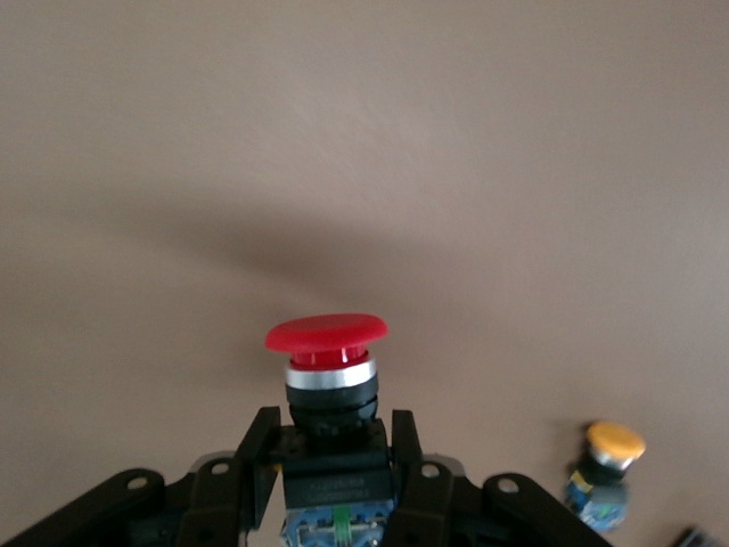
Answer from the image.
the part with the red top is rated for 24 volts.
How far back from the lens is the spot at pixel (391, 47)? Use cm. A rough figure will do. 29
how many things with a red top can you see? just one
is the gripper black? yes, it's black
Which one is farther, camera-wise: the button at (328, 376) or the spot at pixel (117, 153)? spot at pixel (117, 153)
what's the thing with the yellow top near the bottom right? button
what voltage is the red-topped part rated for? 24 volts
